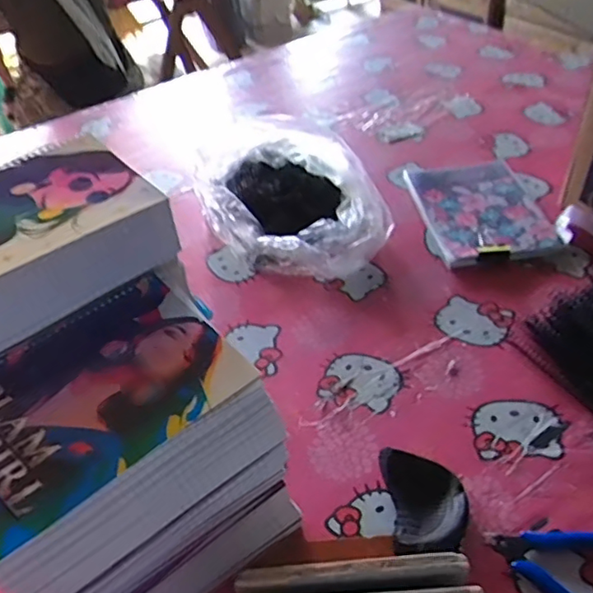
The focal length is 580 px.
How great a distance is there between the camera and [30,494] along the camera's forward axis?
1.153 ft

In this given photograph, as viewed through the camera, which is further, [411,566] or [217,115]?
[217,115]

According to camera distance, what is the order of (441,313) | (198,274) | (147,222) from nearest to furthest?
(147,222) → (441,313) → (198,274)

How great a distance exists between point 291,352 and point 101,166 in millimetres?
282

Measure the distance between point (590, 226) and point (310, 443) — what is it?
50.0cm

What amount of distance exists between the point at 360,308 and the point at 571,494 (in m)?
0.30

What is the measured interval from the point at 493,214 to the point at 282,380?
0.40m

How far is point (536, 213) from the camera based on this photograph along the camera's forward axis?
79.2cm

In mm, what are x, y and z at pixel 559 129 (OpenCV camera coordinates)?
(450, -285, 997)

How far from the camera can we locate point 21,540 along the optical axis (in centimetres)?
33.2

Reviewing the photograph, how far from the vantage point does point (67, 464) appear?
36.5 cm

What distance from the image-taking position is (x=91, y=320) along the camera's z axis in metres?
0.45

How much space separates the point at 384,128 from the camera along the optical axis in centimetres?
103.5

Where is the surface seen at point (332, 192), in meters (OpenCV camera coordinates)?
(0.050, -0.146, 0.819)

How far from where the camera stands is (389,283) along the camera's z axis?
72.5 centimetres

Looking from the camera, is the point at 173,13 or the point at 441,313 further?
the point at 173,13

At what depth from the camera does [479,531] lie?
49.1 centimetres

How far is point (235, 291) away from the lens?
2.393 ft

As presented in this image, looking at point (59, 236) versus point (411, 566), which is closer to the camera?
point (411, 566)

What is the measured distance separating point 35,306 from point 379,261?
0.45m

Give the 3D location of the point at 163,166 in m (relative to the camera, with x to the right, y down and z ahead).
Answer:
(-0.224, -0.218, 0.980)

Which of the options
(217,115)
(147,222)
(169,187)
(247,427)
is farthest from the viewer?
(217,115)

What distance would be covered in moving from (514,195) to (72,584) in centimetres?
73.0
